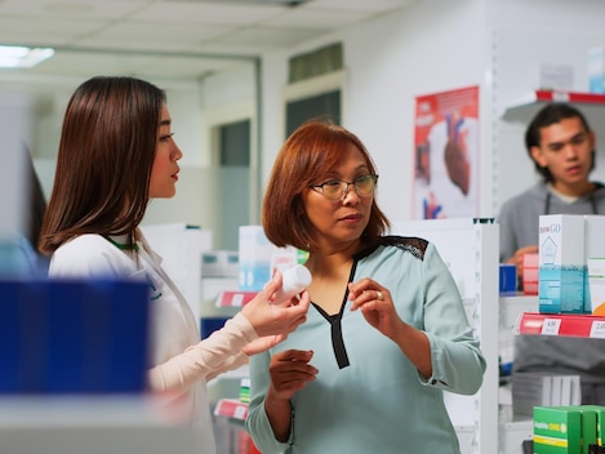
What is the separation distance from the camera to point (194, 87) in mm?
9015

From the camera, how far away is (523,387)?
3.58m

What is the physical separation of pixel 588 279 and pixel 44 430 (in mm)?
2319

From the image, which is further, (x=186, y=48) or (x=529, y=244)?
(x=186, y=48)

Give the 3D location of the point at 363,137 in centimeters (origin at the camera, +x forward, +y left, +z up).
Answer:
(750, -40, 59)

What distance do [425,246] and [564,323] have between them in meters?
0.84

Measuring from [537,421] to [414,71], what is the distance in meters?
4.23

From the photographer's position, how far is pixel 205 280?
4.61 metres

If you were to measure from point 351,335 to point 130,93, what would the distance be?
1.98 feet

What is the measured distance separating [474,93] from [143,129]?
4.45 meters

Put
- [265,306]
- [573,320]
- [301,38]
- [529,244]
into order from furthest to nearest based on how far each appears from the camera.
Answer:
1. [301,38]
2. [529,244]
3. [573,320]
4. [265,306]

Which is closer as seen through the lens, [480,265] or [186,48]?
[480,265]

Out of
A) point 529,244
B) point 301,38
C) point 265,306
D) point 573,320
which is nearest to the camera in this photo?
point 265,306

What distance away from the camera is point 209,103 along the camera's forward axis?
8.95 metres

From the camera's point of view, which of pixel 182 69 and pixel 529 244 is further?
pixel 182 69

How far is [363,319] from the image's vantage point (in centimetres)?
213

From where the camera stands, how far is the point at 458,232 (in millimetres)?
3137

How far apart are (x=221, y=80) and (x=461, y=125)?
10.1 ft

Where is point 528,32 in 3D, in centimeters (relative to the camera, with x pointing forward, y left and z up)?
(609, -120, 103)

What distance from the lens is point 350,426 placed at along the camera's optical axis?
208 cm

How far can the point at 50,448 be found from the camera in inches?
33.5

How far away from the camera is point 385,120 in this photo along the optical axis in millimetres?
7225

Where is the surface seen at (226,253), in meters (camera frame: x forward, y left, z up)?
(4.75, 0.32, -0.11)
